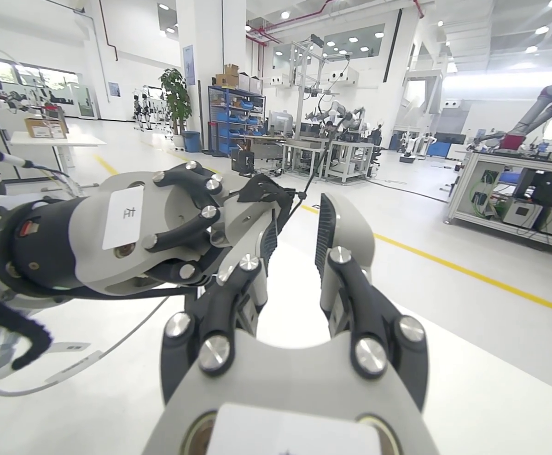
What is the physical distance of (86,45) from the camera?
186.44 inches

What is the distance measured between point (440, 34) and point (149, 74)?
7.611 meters

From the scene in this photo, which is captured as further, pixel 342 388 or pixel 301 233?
pixel 301 233

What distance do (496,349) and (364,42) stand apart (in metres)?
7.036

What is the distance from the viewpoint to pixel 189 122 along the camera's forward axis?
479.7cm

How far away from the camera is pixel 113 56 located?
5.033m

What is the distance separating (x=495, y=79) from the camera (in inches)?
158.91

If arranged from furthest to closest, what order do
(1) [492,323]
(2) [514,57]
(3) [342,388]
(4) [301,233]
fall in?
(2) [514,57] > (4) [301,233] > (1) [492,323] > (3) [342,388]

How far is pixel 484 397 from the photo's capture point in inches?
11.86

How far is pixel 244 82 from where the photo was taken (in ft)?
14.099

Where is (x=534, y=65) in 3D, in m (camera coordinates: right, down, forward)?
(5.614, -3.522, 3.581)

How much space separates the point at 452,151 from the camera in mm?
4907

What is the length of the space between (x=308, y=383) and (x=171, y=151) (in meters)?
5.412

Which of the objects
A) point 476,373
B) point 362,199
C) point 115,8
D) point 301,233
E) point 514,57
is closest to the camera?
point 476,373

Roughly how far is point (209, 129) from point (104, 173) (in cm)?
235.5

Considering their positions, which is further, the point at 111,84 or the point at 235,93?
the point at 111,84

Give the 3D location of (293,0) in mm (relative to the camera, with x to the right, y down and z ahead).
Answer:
(431, -5556, 4482)

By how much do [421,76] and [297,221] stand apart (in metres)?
5.707

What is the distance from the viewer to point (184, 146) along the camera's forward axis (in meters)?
4.827

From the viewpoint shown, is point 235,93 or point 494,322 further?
point 235,93

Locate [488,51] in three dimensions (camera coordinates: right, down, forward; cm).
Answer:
(494.7, -411.0, 395.1)

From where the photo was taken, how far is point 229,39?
4.020 metres

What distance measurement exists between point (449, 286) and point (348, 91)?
599.2cm
